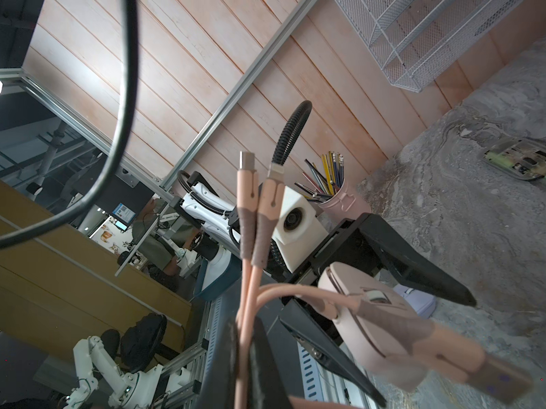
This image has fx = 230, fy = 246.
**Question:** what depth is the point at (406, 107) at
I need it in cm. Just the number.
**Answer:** 68.0

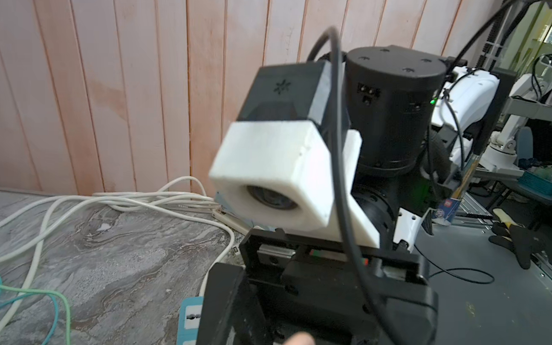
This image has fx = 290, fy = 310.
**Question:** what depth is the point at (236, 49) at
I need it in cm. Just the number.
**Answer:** 56.1

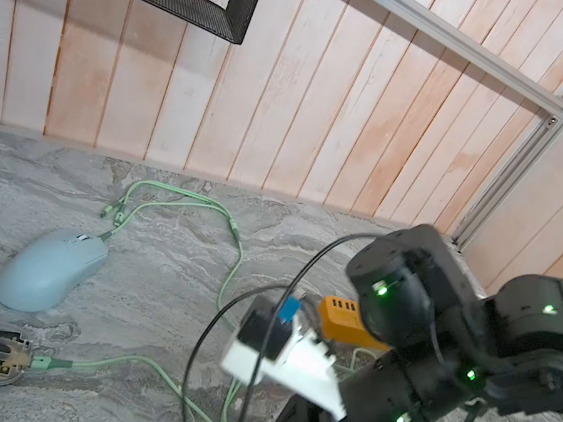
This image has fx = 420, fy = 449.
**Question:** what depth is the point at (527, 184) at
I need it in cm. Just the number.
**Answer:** 88.6

